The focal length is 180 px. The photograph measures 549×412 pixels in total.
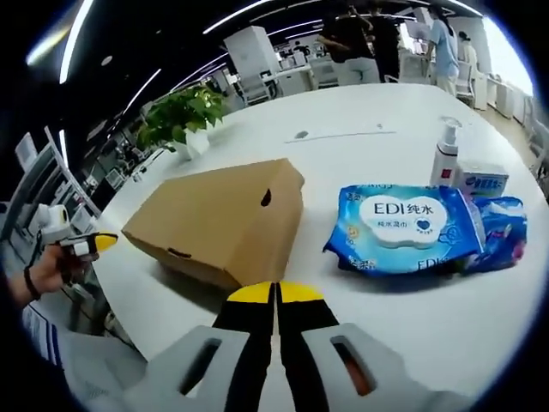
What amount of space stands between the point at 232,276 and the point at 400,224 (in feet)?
0.55

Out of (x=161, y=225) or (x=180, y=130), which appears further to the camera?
(x=180, y=130)

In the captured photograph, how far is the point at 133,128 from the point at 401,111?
657.5cm

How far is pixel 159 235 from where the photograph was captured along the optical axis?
0.19 metres

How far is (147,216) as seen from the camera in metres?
0.24

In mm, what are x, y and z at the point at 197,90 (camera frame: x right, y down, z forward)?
(-291, -423, 540)

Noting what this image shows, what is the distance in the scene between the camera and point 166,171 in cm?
73.2

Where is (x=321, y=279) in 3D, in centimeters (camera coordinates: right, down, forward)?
(5.2, 8.7, 18.9)

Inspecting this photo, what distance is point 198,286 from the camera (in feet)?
0.78

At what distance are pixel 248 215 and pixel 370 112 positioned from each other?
502 mm

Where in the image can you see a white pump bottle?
[444,154]

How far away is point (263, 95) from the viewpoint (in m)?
2.82

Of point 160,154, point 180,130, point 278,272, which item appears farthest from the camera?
point 160,154

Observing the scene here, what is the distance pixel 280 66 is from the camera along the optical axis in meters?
4.14

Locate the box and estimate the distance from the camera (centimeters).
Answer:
(214,225), 16.2 centimeters

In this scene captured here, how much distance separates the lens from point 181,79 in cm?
429.3

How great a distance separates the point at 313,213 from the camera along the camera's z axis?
0.26m

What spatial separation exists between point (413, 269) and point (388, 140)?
302 mm

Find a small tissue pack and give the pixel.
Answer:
(484, 181)

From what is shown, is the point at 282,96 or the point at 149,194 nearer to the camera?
the point at 149,194
